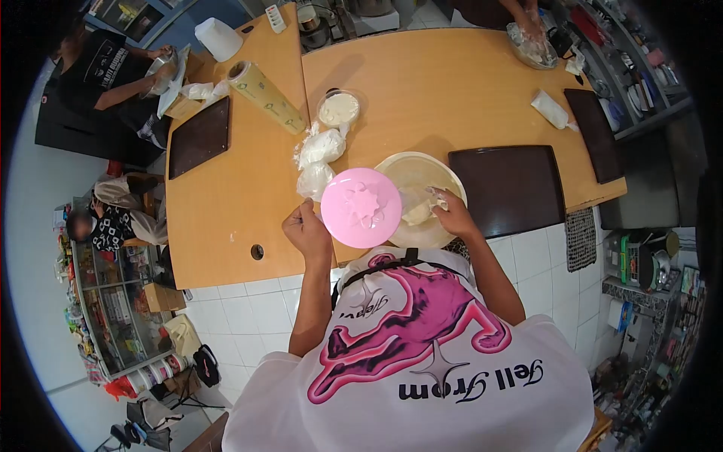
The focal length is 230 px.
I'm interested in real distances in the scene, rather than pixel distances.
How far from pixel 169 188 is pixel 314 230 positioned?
0.853 meters

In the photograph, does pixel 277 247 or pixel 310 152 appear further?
pixel 277 247

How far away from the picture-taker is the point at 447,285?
0.980 feet

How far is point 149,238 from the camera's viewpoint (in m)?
1.054

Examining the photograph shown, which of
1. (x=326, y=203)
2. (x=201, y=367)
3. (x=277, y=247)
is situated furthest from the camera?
(x=201, y=367)

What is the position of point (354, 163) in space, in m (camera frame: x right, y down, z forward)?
(-0.019, -0.171, 0.602)

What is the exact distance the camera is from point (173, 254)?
706 mm

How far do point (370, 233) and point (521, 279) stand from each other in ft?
4.466

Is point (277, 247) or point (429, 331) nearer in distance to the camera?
point (429, 331)

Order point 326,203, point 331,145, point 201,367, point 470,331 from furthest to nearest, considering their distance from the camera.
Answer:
point 201,367, point 331,145, point 326,203, point 470,331

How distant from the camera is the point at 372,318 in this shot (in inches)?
11.79

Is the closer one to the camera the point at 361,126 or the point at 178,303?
the point at 361,126

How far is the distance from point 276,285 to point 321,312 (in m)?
1.163

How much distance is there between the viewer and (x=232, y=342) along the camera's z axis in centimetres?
148.5

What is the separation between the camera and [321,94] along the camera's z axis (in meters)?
0.623

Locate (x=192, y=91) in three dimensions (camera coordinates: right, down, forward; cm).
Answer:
(-66.9, -53.6, 60.8)

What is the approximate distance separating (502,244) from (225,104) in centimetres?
159.2

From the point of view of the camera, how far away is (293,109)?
20.59 inches

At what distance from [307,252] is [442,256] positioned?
0.273 metres

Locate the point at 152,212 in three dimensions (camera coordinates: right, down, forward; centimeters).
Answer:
(-164.1, -12.0, 125.4)

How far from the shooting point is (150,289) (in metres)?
1.197

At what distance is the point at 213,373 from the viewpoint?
1.422 m

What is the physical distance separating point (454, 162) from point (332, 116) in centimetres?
35.3
